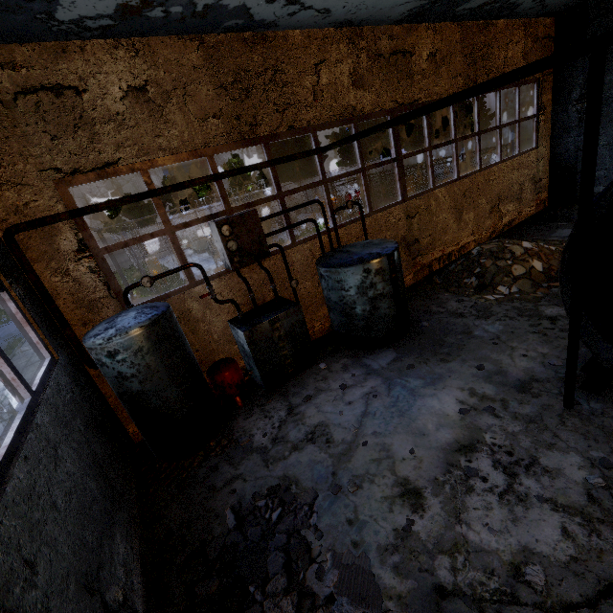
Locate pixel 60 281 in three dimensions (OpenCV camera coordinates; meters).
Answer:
(-4.24, -0.44, 5.29)

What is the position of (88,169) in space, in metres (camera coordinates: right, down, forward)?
(-3.69, -2.32, 5.18)

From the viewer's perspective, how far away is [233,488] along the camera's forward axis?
483cm

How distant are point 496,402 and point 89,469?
5.93 meters

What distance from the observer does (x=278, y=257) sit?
737 cm

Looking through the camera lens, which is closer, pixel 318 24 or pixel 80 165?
pixel 80 165

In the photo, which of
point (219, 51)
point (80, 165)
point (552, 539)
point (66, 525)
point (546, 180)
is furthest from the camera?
point (546, 180)

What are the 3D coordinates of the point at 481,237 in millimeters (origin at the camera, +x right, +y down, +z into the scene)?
(6666, -2648, 11688)

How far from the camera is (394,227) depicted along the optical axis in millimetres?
9188

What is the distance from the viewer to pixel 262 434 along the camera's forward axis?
5.75 meters

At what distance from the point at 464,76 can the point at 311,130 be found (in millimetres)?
6026

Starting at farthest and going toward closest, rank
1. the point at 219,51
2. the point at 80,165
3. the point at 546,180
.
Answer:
1. the point at 546,180
2. the point at 219,51
3. the point at 80,165

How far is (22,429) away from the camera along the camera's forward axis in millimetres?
2943

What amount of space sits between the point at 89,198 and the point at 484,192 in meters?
95.7

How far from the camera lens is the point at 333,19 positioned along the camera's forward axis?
6.57m

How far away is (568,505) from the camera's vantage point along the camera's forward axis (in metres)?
3.49

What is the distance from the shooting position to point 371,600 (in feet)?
10.5

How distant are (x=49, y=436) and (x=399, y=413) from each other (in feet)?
15.9

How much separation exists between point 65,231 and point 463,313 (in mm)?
8513

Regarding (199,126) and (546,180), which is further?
(546,180)

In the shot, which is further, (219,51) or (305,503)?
(219,51)

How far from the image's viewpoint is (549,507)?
352cm

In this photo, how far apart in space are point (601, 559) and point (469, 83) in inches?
465
